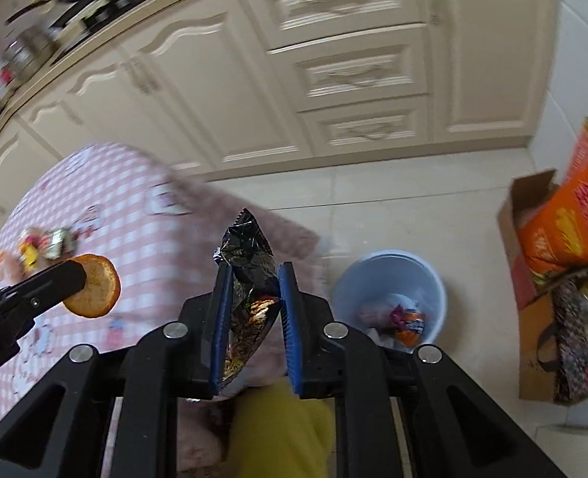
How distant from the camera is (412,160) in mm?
1031

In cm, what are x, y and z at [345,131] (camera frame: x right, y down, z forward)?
(17.0, -33.7, 94.0)

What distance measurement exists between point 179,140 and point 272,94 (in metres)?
0.430

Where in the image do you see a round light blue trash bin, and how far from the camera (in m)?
(392, 271), 0.720 m

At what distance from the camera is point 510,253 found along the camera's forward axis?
722 millimetres

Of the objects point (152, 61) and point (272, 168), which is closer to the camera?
point (152, 61)

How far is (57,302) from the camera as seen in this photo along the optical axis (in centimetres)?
12.8

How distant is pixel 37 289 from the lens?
11.6 centimetres

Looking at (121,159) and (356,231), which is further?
(356,231)

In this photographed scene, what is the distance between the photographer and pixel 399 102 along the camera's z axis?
0.797 meters

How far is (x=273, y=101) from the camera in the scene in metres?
0.849

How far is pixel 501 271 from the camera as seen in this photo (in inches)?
30.74

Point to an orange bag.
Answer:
[570,226]

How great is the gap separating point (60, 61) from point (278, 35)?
750mm

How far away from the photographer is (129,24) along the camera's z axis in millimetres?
588

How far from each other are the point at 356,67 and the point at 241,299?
0.776m

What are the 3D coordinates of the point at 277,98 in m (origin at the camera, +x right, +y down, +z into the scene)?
(-0.041, -0.405, 0.835)

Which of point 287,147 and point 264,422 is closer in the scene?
point 264,422

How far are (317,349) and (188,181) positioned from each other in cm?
31.8

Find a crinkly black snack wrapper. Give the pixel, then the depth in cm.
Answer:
[247,286], 11.7 cm
